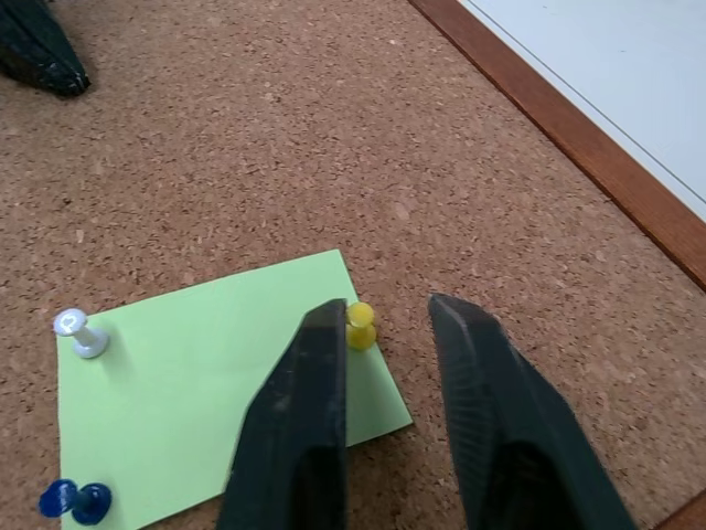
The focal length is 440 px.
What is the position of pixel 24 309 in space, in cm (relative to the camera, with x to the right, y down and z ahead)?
(-8.4, 1.1, 11.3)

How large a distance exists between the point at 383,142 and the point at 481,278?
0.06 m

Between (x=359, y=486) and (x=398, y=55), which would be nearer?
(x=359, y=486)

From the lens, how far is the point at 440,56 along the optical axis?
17.2 centimetres

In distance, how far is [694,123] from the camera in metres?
0.17

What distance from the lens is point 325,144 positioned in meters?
0.15

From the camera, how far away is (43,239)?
0.12m

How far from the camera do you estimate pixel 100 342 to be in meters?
0.11

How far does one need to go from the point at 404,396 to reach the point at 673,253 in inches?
3.70

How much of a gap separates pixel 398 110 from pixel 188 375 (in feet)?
0.37

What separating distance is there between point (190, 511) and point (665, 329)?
128 mm

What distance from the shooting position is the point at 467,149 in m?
0.15

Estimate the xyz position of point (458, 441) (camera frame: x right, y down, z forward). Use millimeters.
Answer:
(21, 32, 80)

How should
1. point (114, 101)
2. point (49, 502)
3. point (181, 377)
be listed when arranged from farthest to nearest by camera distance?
point (114, 101) → point (181, 377) → point (49, 502)

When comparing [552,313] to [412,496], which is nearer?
[412,496]

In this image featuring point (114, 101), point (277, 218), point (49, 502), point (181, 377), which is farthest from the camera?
point (114, 101)

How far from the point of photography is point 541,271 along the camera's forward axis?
0.410 feet

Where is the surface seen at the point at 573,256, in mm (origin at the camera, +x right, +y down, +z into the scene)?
(67, -3, 128)

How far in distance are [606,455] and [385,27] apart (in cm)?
17.1

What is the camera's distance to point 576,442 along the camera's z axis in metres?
0.06

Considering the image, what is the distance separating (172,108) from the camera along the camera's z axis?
152mm

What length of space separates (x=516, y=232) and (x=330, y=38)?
0.11 metres

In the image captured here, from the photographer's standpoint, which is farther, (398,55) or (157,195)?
(398,55)
